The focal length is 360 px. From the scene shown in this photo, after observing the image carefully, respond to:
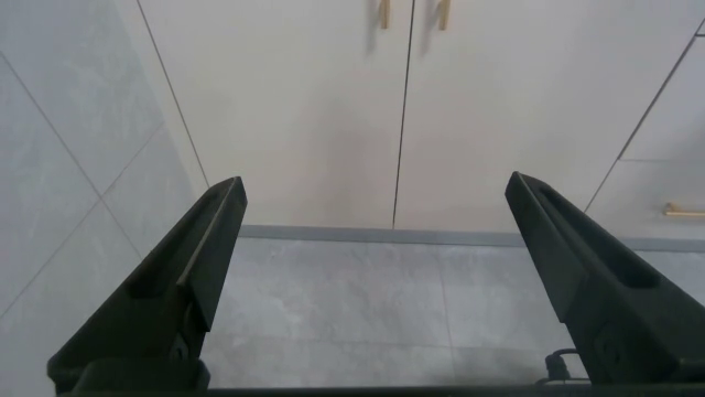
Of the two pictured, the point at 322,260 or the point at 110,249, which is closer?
the point at 110,249

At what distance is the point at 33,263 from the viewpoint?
42.2 centimetres

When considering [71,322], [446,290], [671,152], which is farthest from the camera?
[446,290]

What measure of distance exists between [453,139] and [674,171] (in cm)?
44.2

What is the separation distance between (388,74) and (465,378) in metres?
0.615

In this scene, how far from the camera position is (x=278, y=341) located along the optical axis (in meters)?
0.801

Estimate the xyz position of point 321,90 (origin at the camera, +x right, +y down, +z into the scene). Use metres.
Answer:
(-0.052, -0.190, 0.612)

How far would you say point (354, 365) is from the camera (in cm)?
76.2

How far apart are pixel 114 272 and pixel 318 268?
0.474 m

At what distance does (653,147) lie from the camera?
653 millimetres

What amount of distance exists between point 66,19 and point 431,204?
2.210 feet

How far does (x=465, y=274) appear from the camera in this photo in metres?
0.905

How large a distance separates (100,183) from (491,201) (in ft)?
2.327

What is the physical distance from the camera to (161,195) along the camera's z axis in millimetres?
674

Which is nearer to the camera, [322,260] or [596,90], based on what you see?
[596,90]

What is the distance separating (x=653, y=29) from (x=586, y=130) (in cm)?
17.1

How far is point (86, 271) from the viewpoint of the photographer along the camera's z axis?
1.645 feet

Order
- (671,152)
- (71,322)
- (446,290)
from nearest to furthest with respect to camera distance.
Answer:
1. (71,322)
2. (671,152)
3. (446,290)

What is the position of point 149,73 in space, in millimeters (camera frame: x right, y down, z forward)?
(-342, -220, 606)

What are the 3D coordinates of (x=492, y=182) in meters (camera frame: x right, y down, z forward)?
(0.287, -0.042, 0.731)

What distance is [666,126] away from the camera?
0.623 metres

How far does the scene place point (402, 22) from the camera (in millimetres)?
526

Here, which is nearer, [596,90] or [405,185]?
[596,90]
